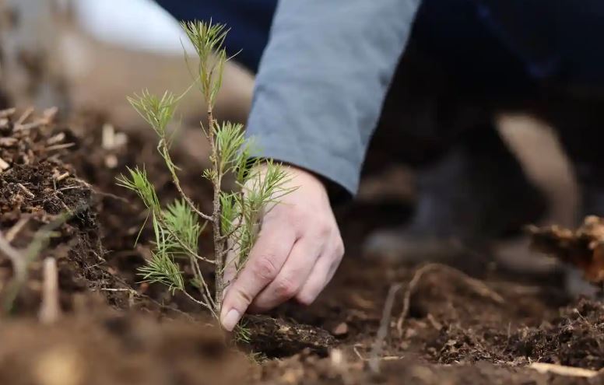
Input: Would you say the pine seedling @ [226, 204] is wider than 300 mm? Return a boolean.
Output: False
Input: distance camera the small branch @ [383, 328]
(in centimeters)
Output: 70.7
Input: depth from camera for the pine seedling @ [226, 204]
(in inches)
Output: 27.6
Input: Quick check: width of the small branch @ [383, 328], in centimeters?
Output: 0.7
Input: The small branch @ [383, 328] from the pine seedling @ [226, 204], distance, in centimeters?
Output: 15.1
